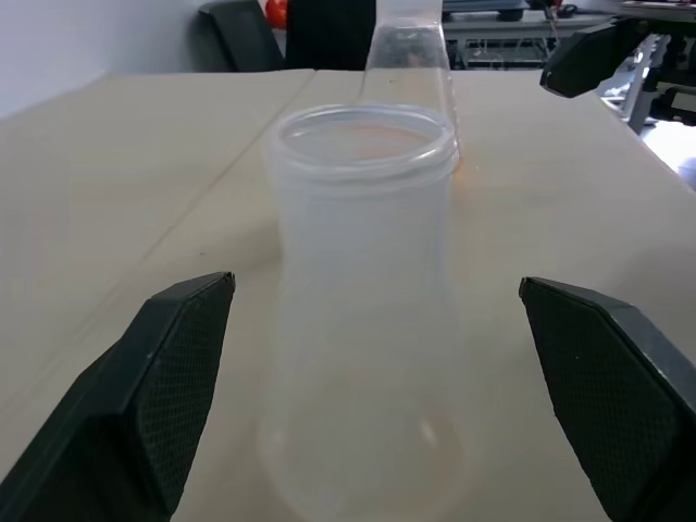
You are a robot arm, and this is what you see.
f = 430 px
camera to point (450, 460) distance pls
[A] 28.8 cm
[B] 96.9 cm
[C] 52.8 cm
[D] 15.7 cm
D

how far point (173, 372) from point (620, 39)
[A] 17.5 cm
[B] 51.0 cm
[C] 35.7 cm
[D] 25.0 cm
D

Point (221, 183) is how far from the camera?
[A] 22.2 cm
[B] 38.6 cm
B

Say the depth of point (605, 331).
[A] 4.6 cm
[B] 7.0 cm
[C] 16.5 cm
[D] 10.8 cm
B

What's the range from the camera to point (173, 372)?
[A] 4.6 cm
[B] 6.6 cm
B

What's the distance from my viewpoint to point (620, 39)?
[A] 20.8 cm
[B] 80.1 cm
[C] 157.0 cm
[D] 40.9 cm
A

